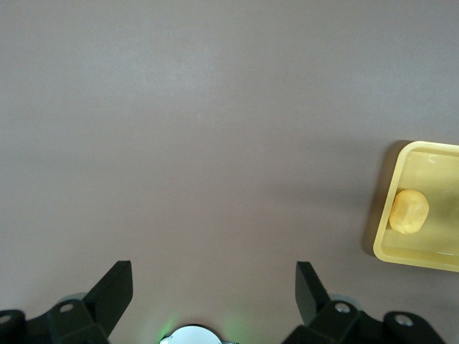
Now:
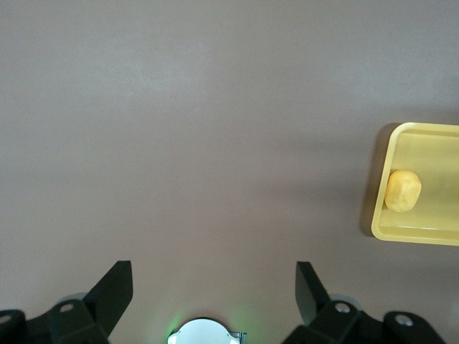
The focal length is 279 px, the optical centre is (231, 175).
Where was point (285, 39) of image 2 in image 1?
[294, 48]
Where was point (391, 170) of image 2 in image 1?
[398, 189]
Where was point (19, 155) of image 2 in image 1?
[22, 152]
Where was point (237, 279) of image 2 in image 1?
[231, 288]
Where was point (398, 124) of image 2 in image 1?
[408, 142]
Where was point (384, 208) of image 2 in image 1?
[388, 228]
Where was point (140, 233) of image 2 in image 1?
[138, 237]
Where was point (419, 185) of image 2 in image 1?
[427, 207]
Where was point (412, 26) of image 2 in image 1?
[429, 39]
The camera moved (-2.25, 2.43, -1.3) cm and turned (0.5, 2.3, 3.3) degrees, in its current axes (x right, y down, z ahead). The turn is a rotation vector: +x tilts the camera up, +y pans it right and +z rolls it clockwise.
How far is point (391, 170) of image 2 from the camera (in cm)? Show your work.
Same point in image 1: (398, 189)
Lens distortion: small
Without the rotation = (398, 189) rotated by (-0.5, -2.3, -3.3) degrees = (384, 182)
Shift in y = 182 - 170 = 12 px
Pixels from centre = 182 - 175 = 7 px
Depth = (focal length · move down - pixels from centre · move ahead) / shift = (279 · 2.43 - 7 · (-1.3)) / 12 = (677.97 - (-9.1)) / 12 = 687.07 / 12 = 57.3 cm
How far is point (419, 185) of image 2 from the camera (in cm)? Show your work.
Same point in image 1: (427, 207)
Lens distortion: small
Without the rotation = (427, 207) rotated by (-0.5, -2.3, -3.3) degrees = (412, 198)
Shift in y = 198 - 185 = 13 px
Pixels from centre = 198 - 175 = 23 px
Depth = (focal length · move down - pixels from centre · move ahead) / shift = (279 · 2.43 - 23 · (-1.3)) / 13 = (677.97 - (-29.9)) / 13 = 707.87 / 13 = 54.5 cm
